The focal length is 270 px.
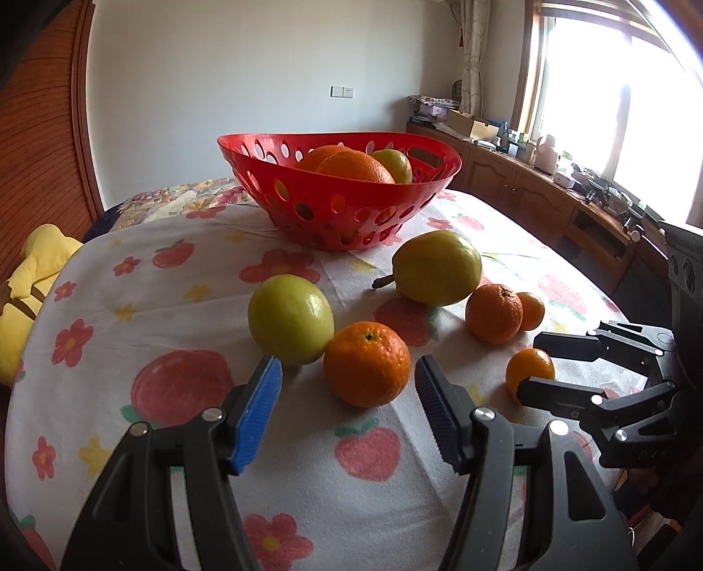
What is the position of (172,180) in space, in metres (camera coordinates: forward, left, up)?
(1.587, 1.332, 0.840)

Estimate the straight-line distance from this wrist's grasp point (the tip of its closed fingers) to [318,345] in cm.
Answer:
1.8

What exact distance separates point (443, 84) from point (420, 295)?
2.458m

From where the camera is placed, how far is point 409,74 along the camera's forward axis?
159.7 centimetres

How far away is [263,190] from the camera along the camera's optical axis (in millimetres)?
187

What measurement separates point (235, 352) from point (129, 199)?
1.298 m

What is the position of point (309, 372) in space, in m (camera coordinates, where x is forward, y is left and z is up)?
(0.157, 0.024, -0.049)

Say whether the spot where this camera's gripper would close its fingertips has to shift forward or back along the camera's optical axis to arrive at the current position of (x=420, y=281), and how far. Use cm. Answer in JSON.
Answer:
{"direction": "forward", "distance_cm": 5.4}

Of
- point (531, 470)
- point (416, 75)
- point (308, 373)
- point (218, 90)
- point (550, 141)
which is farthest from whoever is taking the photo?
point (416, 75)

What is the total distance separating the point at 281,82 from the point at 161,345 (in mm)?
1990

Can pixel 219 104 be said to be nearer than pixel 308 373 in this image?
No

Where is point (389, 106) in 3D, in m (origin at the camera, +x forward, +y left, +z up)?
(1.772, -0.320, 1.475)

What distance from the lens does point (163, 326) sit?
167mm

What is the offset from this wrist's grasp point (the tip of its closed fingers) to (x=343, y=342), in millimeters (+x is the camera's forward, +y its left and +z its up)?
(3, 3, 10)

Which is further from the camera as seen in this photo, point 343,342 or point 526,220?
point 526,220

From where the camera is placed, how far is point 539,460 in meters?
0.054

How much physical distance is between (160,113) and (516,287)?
7.094 feet

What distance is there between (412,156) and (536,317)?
260 millimetres

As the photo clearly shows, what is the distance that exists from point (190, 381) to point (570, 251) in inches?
64.01

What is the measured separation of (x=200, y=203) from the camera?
0.921 meters

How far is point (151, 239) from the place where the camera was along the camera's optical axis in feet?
0.833

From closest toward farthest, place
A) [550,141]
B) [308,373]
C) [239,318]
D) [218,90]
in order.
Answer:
[308,373]
[239,318]
[550,141]
[218,90]

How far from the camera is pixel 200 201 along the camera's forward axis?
0.939m

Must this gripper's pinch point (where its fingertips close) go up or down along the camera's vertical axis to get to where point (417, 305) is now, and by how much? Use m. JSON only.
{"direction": "up", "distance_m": 0.024}

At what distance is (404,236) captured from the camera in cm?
29.8

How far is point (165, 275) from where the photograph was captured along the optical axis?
21.0 cm
